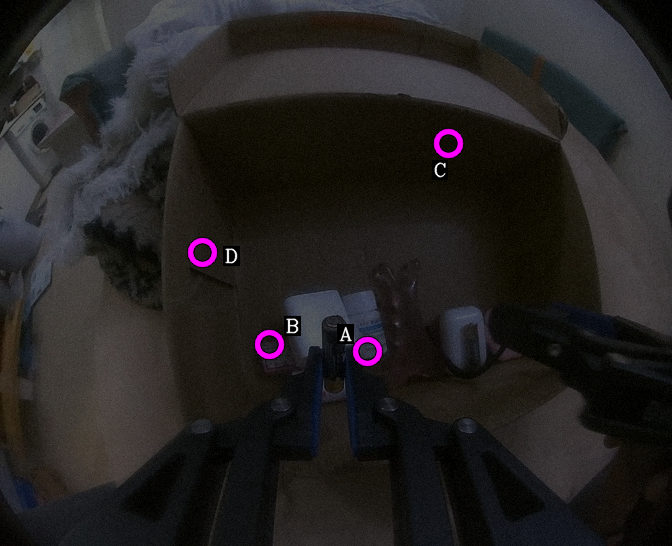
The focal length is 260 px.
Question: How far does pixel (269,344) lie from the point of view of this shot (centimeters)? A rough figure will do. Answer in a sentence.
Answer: The range from the camera to pixel (269,344) is 18 cm.

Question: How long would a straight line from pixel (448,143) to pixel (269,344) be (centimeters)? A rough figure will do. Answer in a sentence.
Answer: Measured in 3D, the distance from pixel (448,143) to pixel (269,344) is 20 cm.

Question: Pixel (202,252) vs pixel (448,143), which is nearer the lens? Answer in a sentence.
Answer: Of pixel (202,252) and pixel (448,143), the lower depth value goes to pixel (202,252).

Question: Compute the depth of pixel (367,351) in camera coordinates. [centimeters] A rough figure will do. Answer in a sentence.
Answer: Measured from the camera, pixel (367,351) is 17 cm away.

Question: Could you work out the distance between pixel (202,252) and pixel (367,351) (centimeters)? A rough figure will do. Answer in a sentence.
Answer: The segment joining pixel (202,252) and pixel (367,351) has a length of 12 cm.

